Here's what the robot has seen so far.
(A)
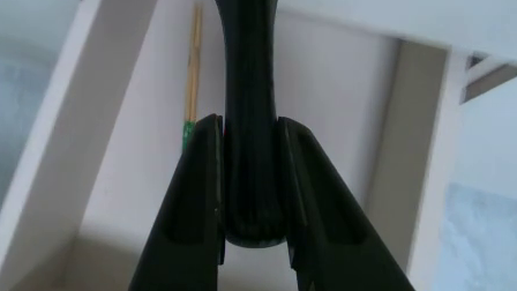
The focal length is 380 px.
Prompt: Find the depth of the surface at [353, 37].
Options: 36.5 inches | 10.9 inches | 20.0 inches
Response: 20.0 inches

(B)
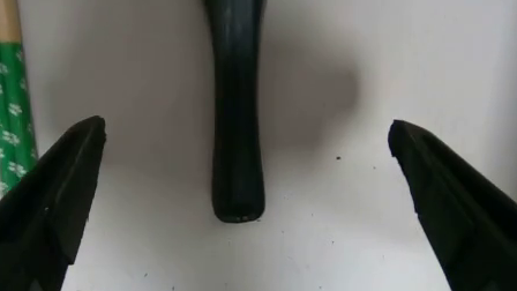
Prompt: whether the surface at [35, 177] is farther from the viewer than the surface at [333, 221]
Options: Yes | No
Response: No

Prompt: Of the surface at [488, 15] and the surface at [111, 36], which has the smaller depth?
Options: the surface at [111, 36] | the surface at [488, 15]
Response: the surface at [111, 36]

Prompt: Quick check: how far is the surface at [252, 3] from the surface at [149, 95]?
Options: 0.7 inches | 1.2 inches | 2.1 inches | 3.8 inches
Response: 2.1 inches

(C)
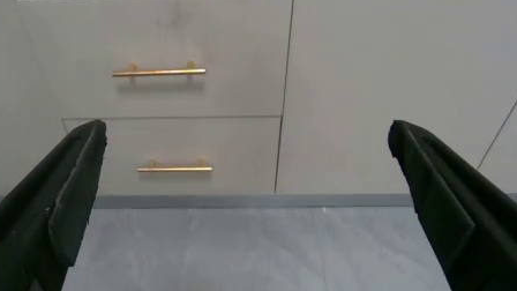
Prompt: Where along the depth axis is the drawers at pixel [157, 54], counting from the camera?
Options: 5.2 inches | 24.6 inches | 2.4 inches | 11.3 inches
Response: 24.6 inches

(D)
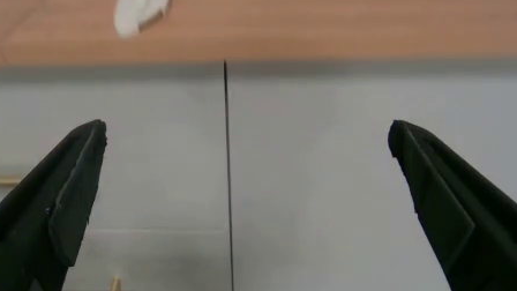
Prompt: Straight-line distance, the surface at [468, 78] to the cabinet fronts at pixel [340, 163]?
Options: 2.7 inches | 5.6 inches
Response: 5.6 inches

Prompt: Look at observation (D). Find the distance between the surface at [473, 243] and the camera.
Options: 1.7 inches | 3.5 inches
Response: 3.5 inches

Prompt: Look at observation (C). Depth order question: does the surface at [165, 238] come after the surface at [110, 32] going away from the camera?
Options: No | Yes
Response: Yes

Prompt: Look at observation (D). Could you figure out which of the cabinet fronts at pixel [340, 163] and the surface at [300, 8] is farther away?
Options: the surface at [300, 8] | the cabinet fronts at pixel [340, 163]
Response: the cabinet fronts at pixel [340, 163]

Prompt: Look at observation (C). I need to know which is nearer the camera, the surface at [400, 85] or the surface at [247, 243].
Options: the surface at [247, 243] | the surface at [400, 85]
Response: the surface at [400, 85]

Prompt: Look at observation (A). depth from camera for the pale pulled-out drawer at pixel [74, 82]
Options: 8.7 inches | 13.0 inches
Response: 13.0 inches

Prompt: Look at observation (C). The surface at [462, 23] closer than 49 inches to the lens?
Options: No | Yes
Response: Yes

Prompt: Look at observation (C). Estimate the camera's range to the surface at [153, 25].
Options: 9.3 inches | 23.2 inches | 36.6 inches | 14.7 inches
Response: 23.2 inches

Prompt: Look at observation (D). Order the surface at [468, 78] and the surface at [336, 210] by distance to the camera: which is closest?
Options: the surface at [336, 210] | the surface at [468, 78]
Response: the surface at [468, 78]

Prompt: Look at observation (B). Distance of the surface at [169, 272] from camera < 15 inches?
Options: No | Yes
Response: Yes

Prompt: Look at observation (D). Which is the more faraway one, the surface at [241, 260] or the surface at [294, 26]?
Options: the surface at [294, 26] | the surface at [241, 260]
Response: the surface at [241, 260]

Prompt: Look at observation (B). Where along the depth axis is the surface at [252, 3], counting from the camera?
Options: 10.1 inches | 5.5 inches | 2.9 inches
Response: 5.5 inches

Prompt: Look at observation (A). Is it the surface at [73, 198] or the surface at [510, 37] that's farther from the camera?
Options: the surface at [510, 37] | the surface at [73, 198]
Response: the surface at [73, 198]

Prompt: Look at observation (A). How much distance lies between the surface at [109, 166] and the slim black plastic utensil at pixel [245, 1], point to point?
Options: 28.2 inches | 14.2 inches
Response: 14.2 inches

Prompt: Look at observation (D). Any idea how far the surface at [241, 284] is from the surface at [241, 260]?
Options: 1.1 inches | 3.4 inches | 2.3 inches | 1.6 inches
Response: 3.4 inches

